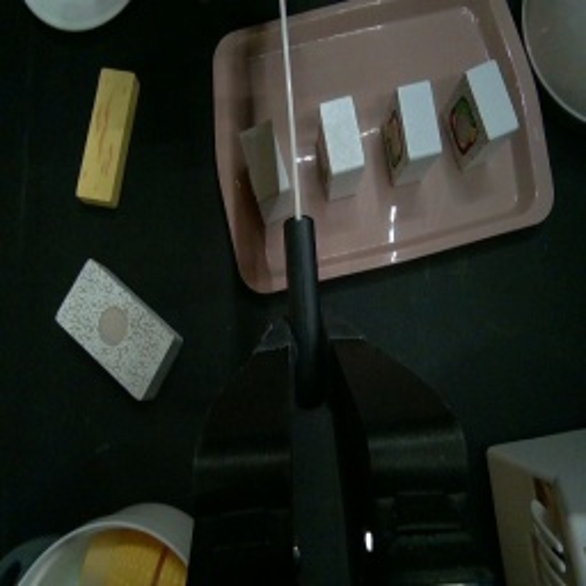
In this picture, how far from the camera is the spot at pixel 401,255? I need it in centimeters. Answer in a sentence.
The camera is separated from the spot at pixel 401,255 by 23.3 cm.
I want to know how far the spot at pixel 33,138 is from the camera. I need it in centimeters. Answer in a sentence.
In this image, the depth of the spot at pixel 33,138 is roughly 26.9 cm.
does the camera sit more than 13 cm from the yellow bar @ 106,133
yes
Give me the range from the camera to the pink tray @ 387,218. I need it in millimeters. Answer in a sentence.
The distance between the lens and the pink tray @ 387,218 is 246 mm.
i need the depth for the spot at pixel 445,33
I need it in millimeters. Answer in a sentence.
The depth of the spot at pixel 445,33 is 268 mm.
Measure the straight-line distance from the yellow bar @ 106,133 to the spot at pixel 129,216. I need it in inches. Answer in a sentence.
A string stretched from the yellow bar @ 106,133 to the spot at pixel 129,216 would measure 1.8 in.
